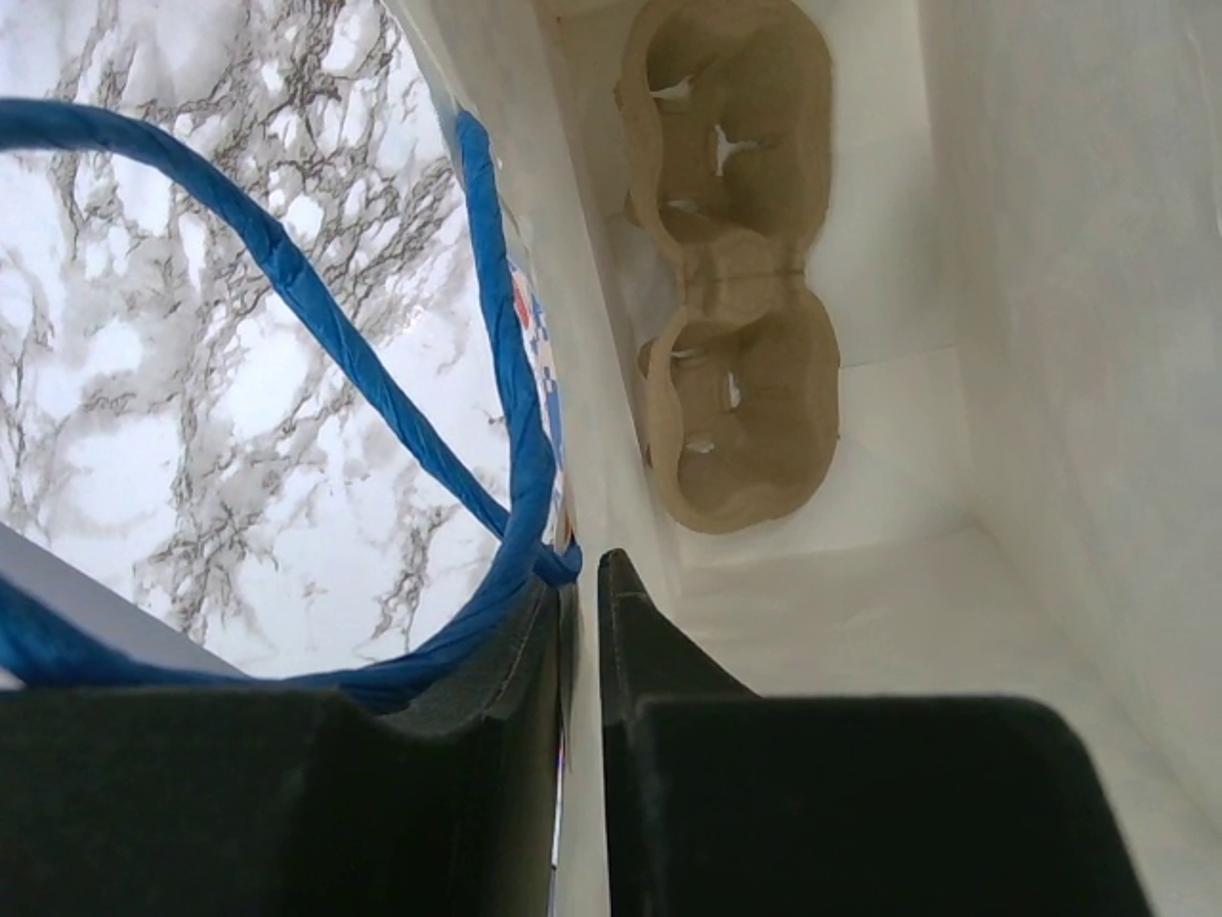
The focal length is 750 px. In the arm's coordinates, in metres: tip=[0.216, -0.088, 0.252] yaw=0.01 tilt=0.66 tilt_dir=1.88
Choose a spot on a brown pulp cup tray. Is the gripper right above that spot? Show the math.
Brown pulp cup tray: pixel (722, 94)
Spot straight below the gripper: (704, 398)
Gap right in the image ≈ 0.005 m
Gap up in the image ≈ 0.132 m
Image right, in the arm's axes = (cos(yaw), sin(yaw)) = (cos(0.01), sin(0.01)) = (1.000, 0.010)
Image up, in the arm's axes = (-sin(yaw), cos(yaw)) = (-0.010, 1.000)
Move = gap right · image right + gap up · image up = 0.005 · (1.000, 0.010) + 0.132 · (-0.010, 1.000) = (0.004, 0.132) m
Goal = tip + move = (0.216, -0.088) + (0.004, 0.132) = (0.220, 0.044) m
Distance to move = √(0.004² + 0.132²) = 0.132 m
Lined up (within 0.02 m)? 0.132 ≥ 0.02, so no
